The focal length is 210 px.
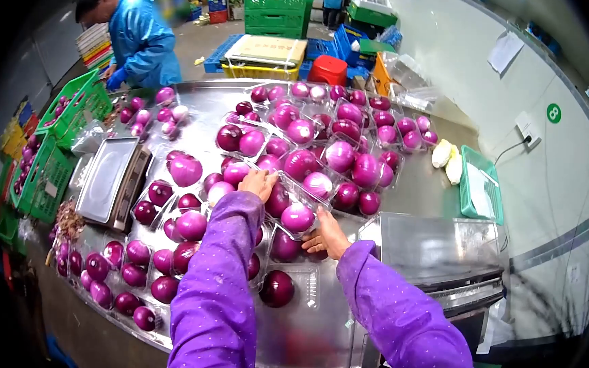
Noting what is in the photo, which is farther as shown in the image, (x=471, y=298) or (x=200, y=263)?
(x=471, y=298)

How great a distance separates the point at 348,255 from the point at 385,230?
13.1 cm

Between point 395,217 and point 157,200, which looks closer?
point 395,217

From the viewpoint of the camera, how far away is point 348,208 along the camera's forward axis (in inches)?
24.45

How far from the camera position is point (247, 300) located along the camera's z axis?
0.317 meters

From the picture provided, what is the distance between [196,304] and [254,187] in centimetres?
27.8

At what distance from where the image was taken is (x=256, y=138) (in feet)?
1.914

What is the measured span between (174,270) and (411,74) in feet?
5.493

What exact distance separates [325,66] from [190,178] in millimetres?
1479

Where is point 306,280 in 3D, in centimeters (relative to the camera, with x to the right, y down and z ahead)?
(3.2, 26.2, 52.7)

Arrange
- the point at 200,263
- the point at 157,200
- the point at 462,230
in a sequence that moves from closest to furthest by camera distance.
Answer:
the point at 200,263, the point at 462,230, the point at 157,200

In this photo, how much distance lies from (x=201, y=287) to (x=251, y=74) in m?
1.407

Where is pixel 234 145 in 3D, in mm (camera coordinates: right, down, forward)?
(-182, -116, 608)

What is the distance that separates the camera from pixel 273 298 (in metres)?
0.452

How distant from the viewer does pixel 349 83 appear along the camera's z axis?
1858mm

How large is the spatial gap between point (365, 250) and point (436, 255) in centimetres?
22.9

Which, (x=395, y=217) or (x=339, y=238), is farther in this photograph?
(x=395, y=217)

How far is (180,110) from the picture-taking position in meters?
0.712

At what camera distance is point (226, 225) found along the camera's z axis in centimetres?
37.7

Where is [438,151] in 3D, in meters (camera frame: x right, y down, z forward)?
(0.601, -0.138, 0.722)

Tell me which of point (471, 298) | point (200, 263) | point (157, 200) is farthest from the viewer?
point (157, 200)

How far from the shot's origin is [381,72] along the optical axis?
58.15 inches

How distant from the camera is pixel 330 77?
152.7 centimetres
